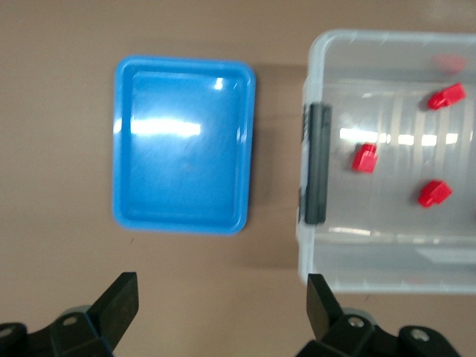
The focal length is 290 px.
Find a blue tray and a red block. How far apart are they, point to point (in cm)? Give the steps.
Blue tray: pixel (184, 111), depth ≈ 57.6 cm
Red block: pixel (436, 191), depth ≈ 56.6 cm
Offset across the image ≈ 52.7 cm
Depth offset = 57.6 - 56.6 = 1.0 cm
Total distance = √(offset across the image² + depth offset²) = √(52.7² + 1.0²) = 52.7 cm
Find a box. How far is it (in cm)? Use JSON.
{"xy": [366, 234], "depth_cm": 60.6}
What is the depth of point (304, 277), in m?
0.435
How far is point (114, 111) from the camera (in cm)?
56.1
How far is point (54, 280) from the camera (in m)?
0.610
